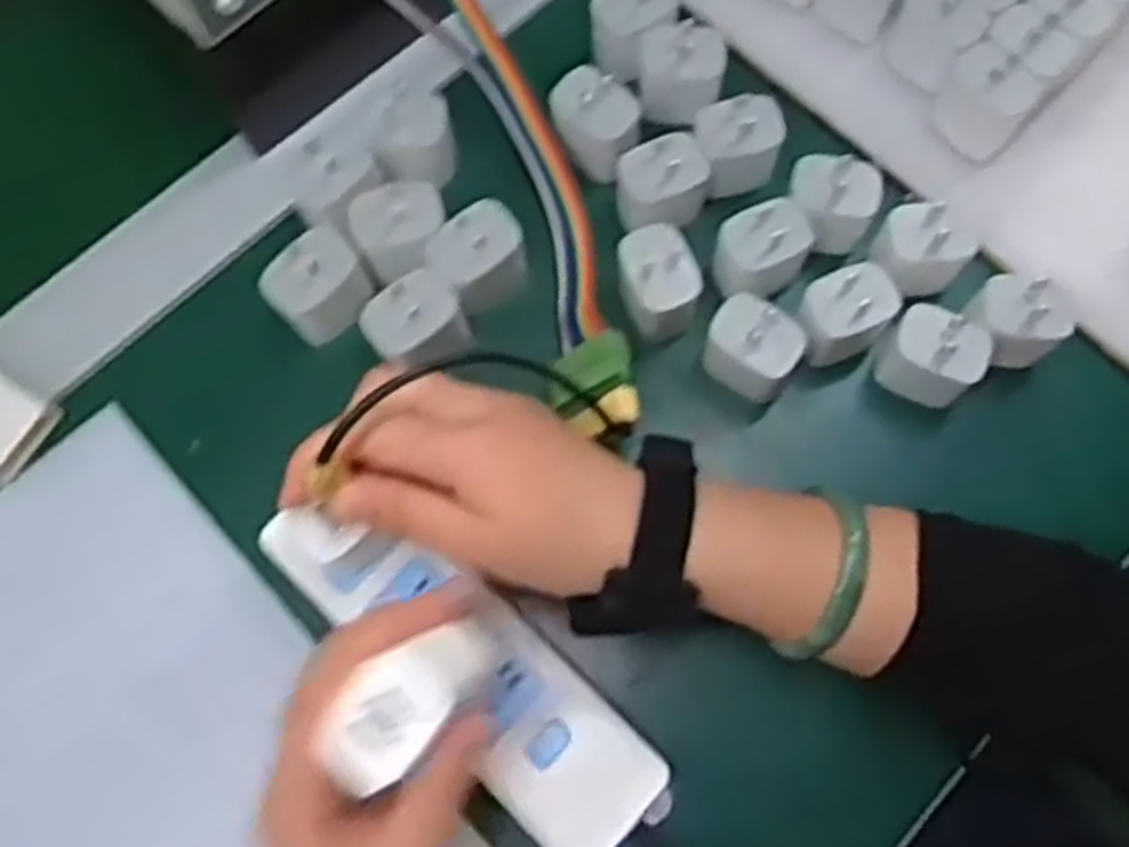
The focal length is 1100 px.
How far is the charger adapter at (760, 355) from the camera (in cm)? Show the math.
Endpoints: (712, 317), (792, 373)
True size ≈ 4.4 cm
Apparent size = sqrt((792 - 712)^2 + (373 - 317)^2) = 98 px
Depth = focal length * true size / apparent size = 1100 * 4.4 / 98 = 49.4 cm
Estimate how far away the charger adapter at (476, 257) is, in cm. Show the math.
Endpoints: (451, 217), (517, 296)
True size ≈ 4.8 cm
Apparent size = sqrt((517 - 451)^2 + (296 - 217)^2) = 103 px
Depth = focal length * true size / apparent size = 1100 * 4.8 / 103 = 51.3 cm
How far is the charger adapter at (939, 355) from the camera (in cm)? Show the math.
Endpoints: (889, 331), (977, 384)
True size ≈ 4.7 cm
Apparent size = sqrt((977 - 889)^2 + (384 - 331)^2) = 103 px
Depth = focal length * true size / apparent size = 1100 * 4.7 / 103 = 50.2 cm
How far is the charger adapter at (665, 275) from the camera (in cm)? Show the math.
Endpoints: (660, 223), (660, 342)
True size ≈ 5.5 cm
Apparent size = 342 - 223 = 119 px
Depth = focal length * true size / apparent size = 1100 * 5.5 / 119 = 50.8 cm
